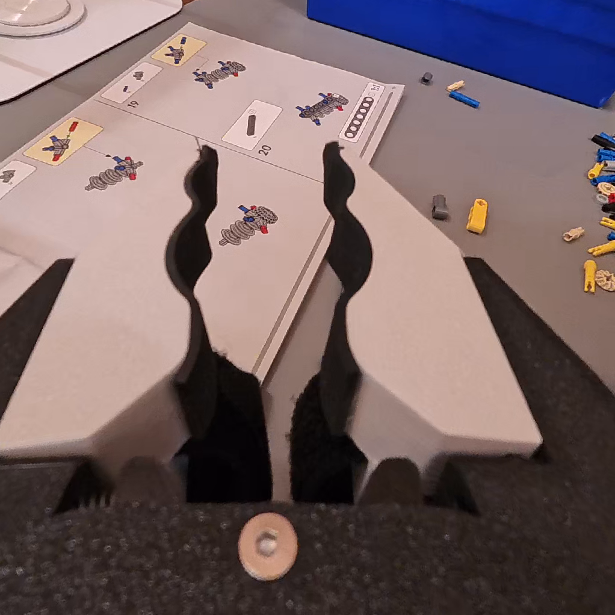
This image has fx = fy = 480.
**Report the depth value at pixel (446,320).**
Roughly 0.085 meters from the viewpoint.

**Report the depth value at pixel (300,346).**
Roughly 0.233 meters from the viewpoint.

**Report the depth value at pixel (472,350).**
Roughly 0.081 meters from the viewpoint.

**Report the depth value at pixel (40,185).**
Roughly 0.252 meters from the viewpoint.

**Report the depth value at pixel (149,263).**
Roughly 0.091 meters from the viewpoint.

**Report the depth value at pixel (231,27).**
Roughly 0.383 meters from the viewpoint.

